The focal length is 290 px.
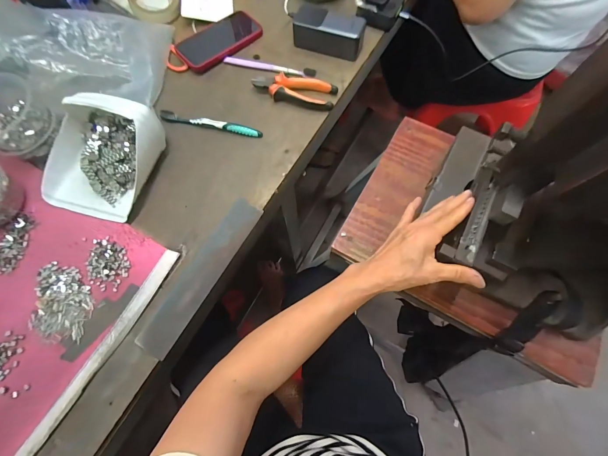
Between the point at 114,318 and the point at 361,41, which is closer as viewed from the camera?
the point at 114,318

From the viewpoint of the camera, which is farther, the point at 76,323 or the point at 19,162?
the point at 19,162

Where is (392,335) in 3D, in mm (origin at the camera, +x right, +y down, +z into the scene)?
(323, 390, 1053)

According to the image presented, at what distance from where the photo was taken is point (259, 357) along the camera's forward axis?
335 mm

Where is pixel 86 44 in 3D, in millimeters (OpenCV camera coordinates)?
(-373, -313, 495)

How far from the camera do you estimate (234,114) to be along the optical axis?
515 mm

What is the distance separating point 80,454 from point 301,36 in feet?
2.40

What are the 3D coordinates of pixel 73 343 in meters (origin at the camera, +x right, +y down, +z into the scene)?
(-0.308, 0.154, 0.387)

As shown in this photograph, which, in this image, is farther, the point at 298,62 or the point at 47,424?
the point at 298,62

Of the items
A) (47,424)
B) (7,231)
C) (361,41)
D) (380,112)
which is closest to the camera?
(47,424)

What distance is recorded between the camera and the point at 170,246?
43.4 cm

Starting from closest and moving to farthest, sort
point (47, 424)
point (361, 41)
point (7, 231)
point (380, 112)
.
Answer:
1. point (47, 424)
2. point (7, 231)
3. point (361, 41)
4. point (380, 112)

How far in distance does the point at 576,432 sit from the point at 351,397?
0.98 metres

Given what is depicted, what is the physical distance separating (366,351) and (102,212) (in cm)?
49.6

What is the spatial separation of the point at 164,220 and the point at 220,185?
0.332 feet

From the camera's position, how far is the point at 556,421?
928mm

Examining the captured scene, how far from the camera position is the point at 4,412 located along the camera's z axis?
0.37 meters

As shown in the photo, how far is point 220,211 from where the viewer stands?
1.484ft

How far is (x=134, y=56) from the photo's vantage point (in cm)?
52.2

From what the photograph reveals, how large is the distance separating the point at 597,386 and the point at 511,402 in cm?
32.8

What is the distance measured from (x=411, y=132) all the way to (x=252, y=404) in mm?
505

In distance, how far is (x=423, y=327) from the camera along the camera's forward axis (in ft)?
2.15

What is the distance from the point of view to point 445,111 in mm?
915
